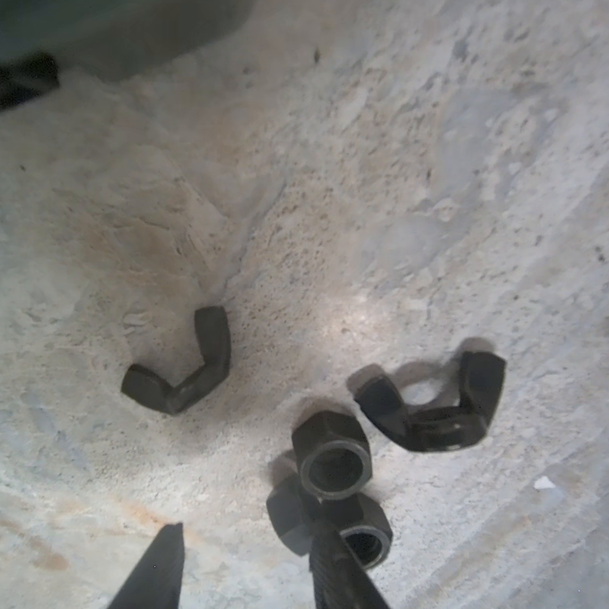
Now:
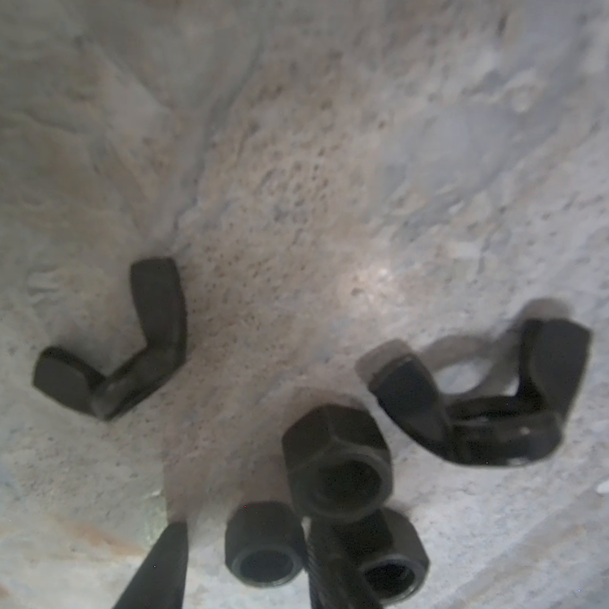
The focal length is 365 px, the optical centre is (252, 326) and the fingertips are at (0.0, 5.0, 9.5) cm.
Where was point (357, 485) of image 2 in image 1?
[346, 470]
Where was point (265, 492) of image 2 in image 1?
[278, 480]
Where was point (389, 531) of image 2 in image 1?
[360, 504]
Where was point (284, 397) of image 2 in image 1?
[294, 405]
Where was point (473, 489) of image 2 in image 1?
[438, 482]
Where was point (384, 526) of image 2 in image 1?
[356, 500]
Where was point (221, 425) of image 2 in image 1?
[247, 425]
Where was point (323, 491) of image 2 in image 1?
[320, 474]
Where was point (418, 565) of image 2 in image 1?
[383, 535]
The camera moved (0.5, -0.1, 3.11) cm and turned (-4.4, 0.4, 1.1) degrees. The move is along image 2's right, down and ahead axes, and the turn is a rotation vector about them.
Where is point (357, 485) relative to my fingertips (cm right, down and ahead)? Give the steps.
Same point in image 1: (346, 470)
Lens distortion: small
Corrected for the turn = (346, 470) rotated by (4.4, -0.4, -1.1) degrees = (343, 437)
Shift in y = 437 − 485 = -48 px
Pixels from centre = 437 − 326 = 111 px
Depth = (focal length × move down − pixels from centre × move ahead) / shift = (365 × (-0.1) − 111 × 3.11) / (-48) = (-36.5 − 345.21) / (-48) = -381.71 / (-48) = 8.0 cm
Right of the camera ≈ 2.3 cm
Down from the camera ≈ 3.2 cm
From the fingertips = (right, down, depth) − fingertips = (2.3, 3.2, 8.0) − (0.0, 5.0, 9.5) = (2.3, -1.8, -1.5) cm
Between the fingers? no
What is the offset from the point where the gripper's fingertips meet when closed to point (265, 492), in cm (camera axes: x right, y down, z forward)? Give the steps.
Same point in image 1: (278, 480)
Lens distortion: small
Corrected for the turn = (278, 480) rotated by (4.4, -0.4, -1.1) degrees = (277, 447)
Shift in y = 447 − 492 = -45 px
Pixels from centre = 447 − 326 = 121 px
Depth = (focal length × move down − pixels from centre × move ahead) / shift = (365 × (-0.1) − 121 × 3.11) / (-45) = (-36.5 − 376.31) / (-45) = -412.81 / (-45) = 9.2 cm
Right of the camera ≈ 0.4 cm
Down from the camera ≈ 3.9 cm
From the fingertips = (right, down, depth) − fingertips = (0.4, 3.9, 9.2) − (0.0, 5.0, 9.5) = (0.4, -1.1, -0.3) cm
Between the fingers? maybe
